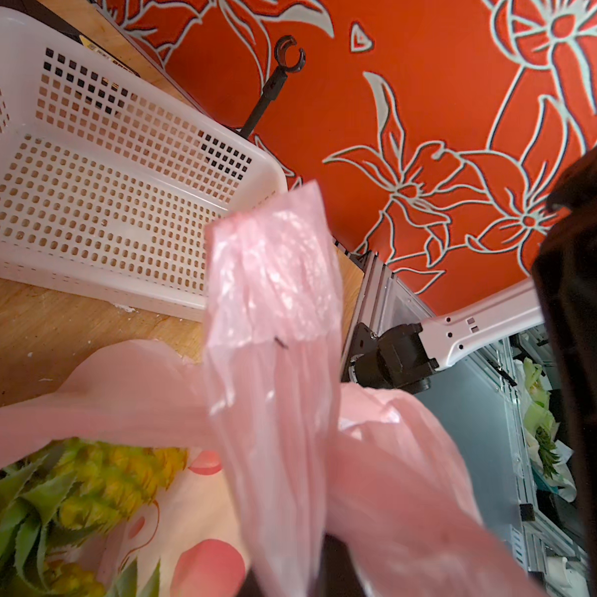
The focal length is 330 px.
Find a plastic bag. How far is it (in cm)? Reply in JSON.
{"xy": [332, 481], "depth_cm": 8.3}
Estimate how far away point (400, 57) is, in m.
0.547
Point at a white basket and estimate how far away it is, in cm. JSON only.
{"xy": [20, 154], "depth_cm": 37.9}
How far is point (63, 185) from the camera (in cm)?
39.5
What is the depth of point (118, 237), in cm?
40.9
